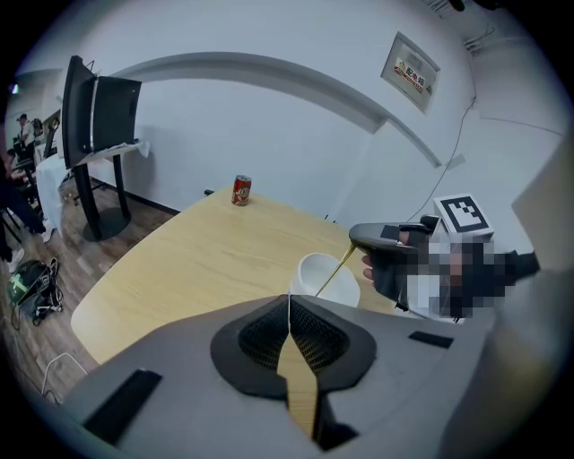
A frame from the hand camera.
What's the distance from my viewpoint to point (358,177)?
A: 402 cm
B: 191 cm
C: 43 cm
D: 91 cm
Answer:
D
Give me the direct distance from point (273,221) to point (343,211).
A: 54 cm
B: 81 cm
Answer:
B
More than 50 cm between the camera and point (300,184)?
A: Yes
B: No
Answer:
A
depth of point (343,211) relative to point (273,221), how much more
A: 63 cm
B: 127 cm
C: 255 cm
Answer:
A
Please identify which of point (229,178) and point (323,108) is nearest the camera.
A: point (229,178)
B: point (323,108)
Answer:
B
need distance point (323,108) to point (358,177)
A: 56 cm
B: 84 cm
Answer:
A
Say whether point (320,270) is located less than 50 cm from the camera that shot this.
A: No
B: Yes
Answer:
B
how far apart point (229,178) and point (300,184)
A: 58 cm
B: 99 cm
C: 34 cm
D: 168 cm
Answer:
A
